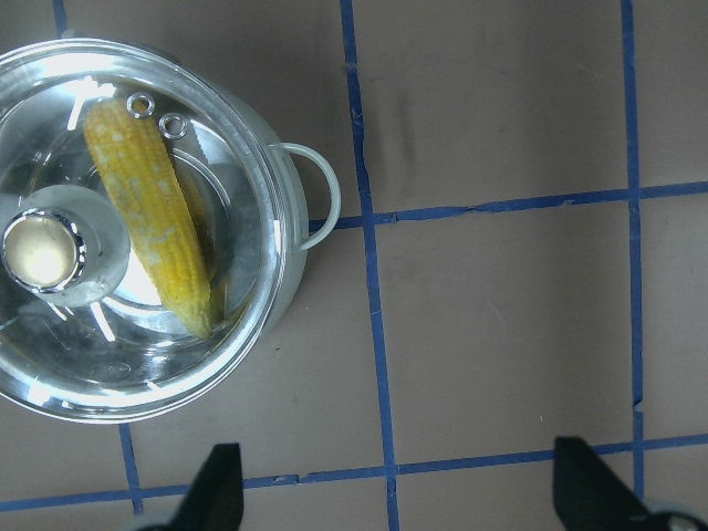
Gripper vs the corn at (x=126, y=148) in the camera picture: move up or move down to point straight at it? Answer: Up
would 5 in of forward travel leave the gripper short of the corn at (x=126, y=148) Answer: Yes
